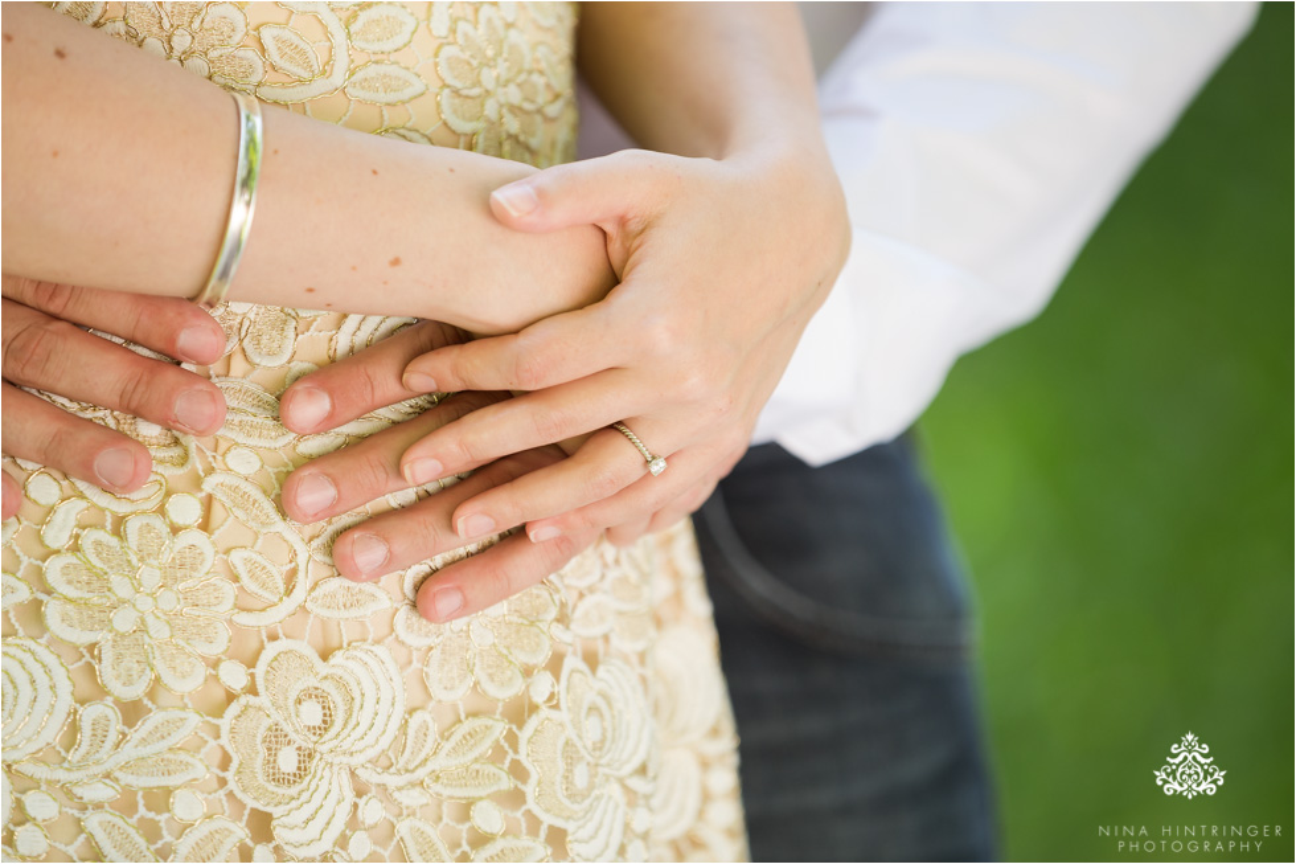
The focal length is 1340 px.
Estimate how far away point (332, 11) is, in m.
0.44
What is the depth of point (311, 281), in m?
0.42
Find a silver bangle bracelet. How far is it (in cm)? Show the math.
Location: (238, 201)
Opposite edges: (217, 304), (254, 98)
Apparent size = sqrt((254 - 217)**2 + (304 - 98)**2) = 209 px
Physical size ~ 6.3 cm
Depth = focal length * physical size / apparent size = 1340 * 6.3 / 209 = 40.4 cm
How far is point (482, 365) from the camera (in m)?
0.44
